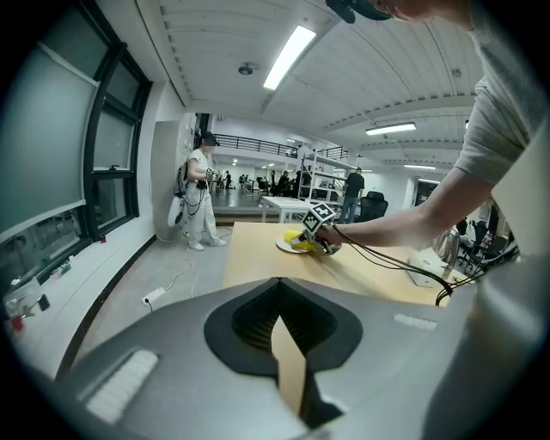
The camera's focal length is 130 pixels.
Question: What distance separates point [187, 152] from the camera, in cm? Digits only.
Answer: 189.6

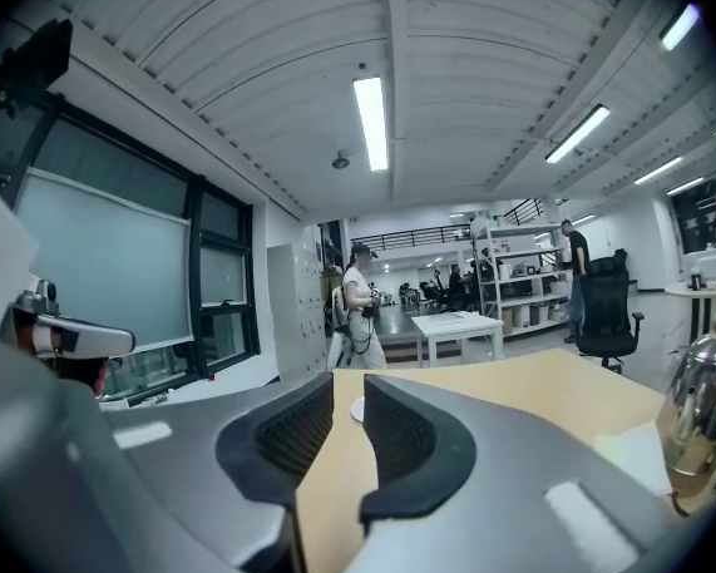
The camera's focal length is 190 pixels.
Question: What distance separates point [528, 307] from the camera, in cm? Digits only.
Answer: 247.8

